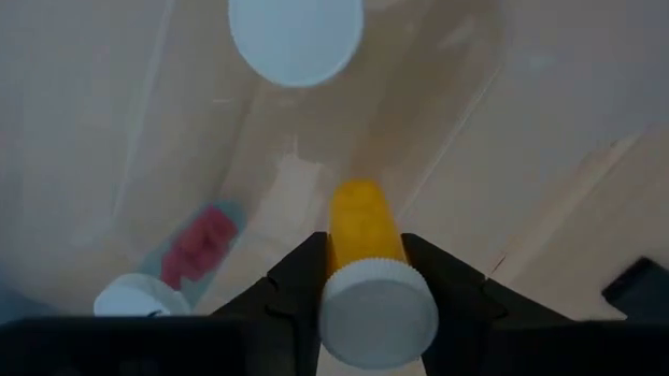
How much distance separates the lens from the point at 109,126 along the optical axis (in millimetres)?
154

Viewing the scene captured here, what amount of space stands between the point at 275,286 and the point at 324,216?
0.094 meters

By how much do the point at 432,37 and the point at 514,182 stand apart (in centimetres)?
7.1

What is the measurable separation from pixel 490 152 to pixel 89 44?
17.1 centimetres

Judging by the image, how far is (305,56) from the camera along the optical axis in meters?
0.074

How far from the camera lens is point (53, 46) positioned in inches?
5.60

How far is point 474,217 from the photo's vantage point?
158 millimetres

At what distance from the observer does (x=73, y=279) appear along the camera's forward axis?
190 mm

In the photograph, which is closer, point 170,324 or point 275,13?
point 170,324

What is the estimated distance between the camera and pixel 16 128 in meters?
0.158

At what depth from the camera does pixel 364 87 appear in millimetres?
139

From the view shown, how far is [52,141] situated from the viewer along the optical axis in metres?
0.159

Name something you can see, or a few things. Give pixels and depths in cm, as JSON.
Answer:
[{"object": "white round cap", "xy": [379, 316], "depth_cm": 6.9}]

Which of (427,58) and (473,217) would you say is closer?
(427,58)

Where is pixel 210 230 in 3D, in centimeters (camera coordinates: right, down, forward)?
(-5.3, 1.8, 14.9)

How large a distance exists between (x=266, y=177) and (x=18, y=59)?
11.4 cm

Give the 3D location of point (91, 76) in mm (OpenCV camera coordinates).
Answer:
(-102, -47, 146)

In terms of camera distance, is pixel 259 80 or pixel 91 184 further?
pixel 91 184
